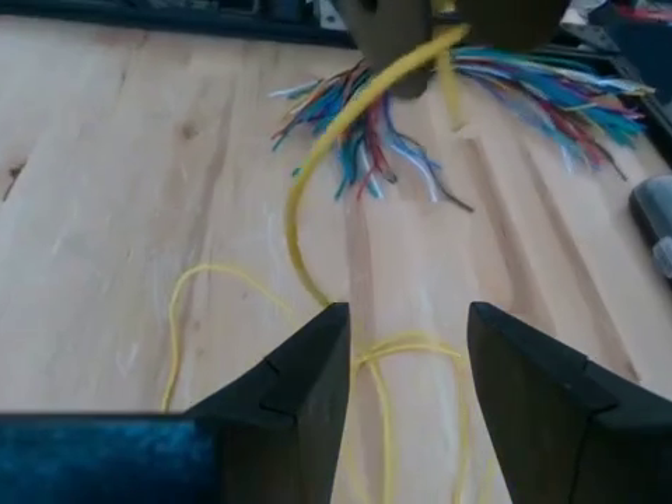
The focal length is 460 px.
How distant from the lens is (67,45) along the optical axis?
1.339 feet

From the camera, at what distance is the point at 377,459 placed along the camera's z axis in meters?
0.219

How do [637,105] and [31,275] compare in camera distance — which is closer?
[31,275]

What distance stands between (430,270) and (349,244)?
5.6cm

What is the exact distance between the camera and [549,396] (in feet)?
0.219

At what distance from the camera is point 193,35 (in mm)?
441

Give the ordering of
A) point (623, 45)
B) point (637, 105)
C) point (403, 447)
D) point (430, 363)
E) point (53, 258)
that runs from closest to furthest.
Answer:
point (403, 447) < point (430, 363) < point (53, 258) < point (637, 105) < point (623, 45)

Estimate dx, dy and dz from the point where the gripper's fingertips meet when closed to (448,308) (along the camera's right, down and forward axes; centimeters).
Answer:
(5.1, 1.7, 16.8)

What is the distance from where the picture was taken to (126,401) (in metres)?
0.227

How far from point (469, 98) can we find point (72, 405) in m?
0.389

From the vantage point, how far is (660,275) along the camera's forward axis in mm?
309

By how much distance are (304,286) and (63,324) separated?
12.8 centimetres

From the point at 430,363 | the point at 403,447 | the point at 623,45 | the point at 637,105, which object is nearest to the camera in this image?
the point at 403,447

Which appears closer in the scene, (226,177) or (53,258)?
(53,258)

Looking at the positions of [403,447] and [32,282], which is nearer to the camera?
[403,447]

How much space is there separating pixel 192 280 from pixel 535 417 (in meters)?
0.232

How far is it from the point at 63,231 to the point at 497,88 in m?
0.387

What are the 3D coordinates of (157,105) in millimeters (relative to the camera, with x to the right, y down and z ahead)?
(-141, -116, 370)

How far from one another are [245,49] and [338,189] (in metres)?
0.200

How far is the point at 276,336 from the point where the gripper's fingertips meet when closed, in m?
0.158

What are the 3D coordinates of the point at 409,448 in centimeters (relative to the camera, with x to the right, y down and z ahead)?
(3.7, 9.7, 22.3)

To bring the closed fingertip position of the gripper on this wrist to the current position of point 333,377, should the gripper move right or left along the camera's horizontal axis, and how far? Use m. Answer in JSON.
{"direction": "left", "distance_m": 0.019}

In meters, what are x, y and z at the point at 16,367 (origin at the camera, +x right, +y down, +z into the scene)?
(-0.156, 0.057, 0.233)

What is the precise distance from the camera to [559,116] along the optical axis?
16.13 inches

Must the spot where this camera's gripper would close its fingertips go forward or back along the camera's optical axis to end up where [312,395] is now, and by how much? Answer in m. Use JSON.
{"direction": "back", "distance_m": 0.044}

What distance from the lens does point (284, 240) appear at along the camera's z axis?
29.7cm

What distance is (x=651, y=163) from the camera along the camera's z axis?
1.275 feet
